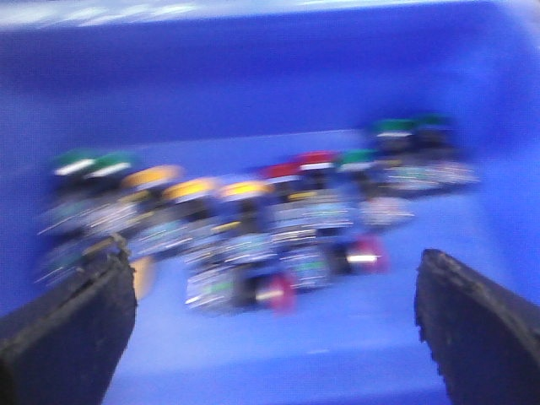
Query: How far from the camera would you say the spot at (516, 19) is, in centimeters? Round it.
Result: 31 cm
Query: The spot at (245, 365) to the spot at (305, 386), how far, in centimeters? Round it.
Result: 5 cm
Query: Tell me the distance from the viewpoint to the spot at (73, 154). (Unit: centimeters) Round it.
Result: 38 cm
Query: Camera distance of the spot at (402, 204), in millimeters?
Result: 377 mm
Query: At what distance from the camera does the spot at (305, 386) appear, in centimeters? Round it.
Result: 33 cm
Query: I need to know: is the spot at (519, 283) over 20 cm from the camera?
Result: yes
